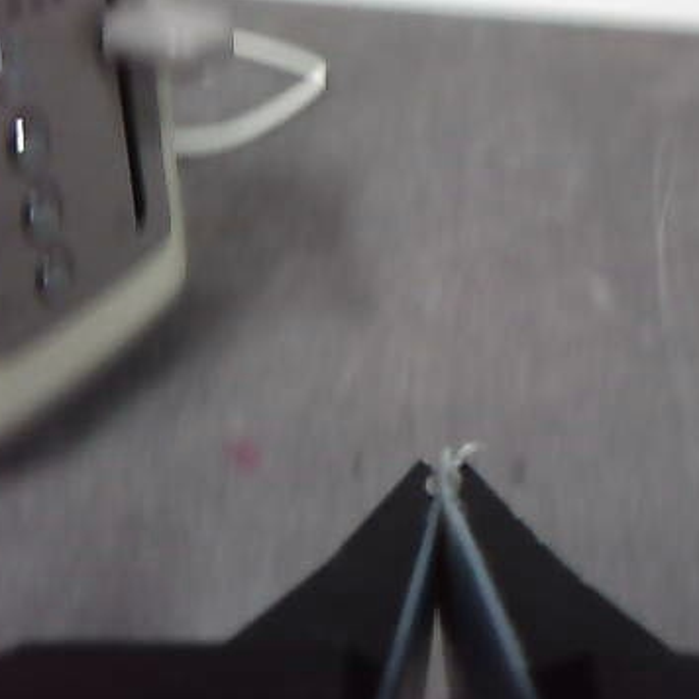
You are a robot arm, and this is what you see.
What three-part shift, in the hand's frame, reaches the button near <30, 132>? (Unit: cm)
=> 10.9 centimetres left, 3.2 centimetres up, 11.4 centimetres forward
